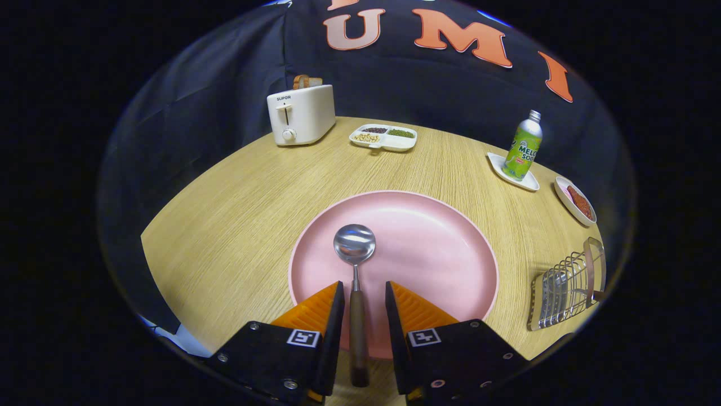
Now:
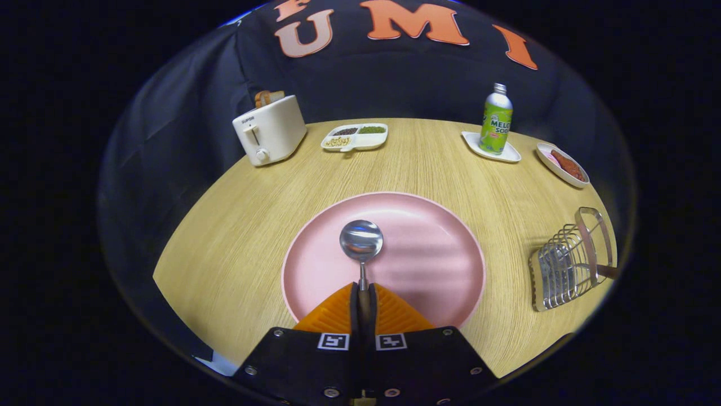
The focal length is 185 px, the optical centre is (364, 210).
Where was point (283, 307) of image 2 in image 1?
[282, 291]
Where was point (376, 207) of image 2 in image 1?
[400, 206]
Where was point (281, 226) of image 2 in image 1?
[296, 208]
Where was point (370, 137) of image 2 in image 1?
[399, 140]
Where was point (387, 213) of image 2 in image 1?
[409, 215]
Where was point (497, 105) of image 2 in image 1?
[529, 131]
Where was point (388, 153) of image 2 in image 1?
[415, 158]
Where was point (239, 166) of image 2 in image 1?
[261, 142]
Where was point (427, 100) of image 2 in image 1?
[460, 115]
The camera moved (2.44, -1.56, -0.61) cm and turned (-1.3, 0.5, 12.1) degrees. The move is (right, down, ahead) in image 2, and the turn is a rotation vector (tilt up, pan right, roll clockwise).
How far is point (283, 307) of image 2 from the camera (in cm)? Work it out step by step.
Same point in image 1: (282, 291)
Lens distortion: too large to triangulate
Estimated depth ~ 15.4 cm
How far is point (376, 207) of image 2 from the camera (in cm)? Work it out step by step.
Same point in image 1: (400, 206)
Lens distortion: small
Without the rotation = (400, 206) rotated by (1.3, -0.5, -12.1) degrees = (396, 195)
Parallax in x = 396 - 376 = 20 px
Pixels from centre = 396 - 364 = 32 px
Depth = (focal length * move right - pixels from centre * move ahead) / parallax = (185 * 2.44 - 32 * (-0.61)) / 20 = (451.4 - (-19.52)) / 20 = 470.92 / 20 = 23.5 cm
